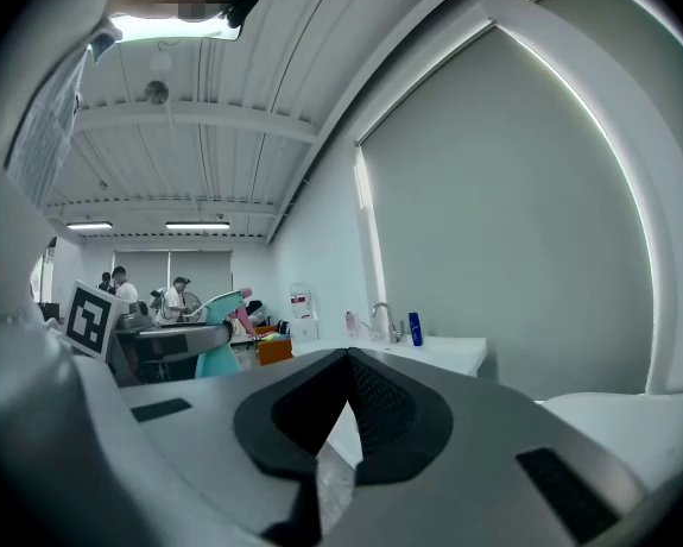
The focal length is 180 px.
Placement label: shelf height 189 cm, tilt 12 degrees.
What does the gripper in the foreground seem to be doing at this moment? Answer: It seems to be held up near a sink counter with nothing gripped in its jaws.
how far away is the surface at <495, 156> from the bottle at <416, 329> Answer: Approx. 1.01 metres.
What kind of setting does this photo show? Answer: It shows a bright indoor workspace with white walls, a sink counter and covered windows.
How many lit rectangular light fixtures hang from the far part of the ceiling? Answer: Two lights
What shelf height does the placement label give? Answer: The label gives a shelf height of 189 cm.
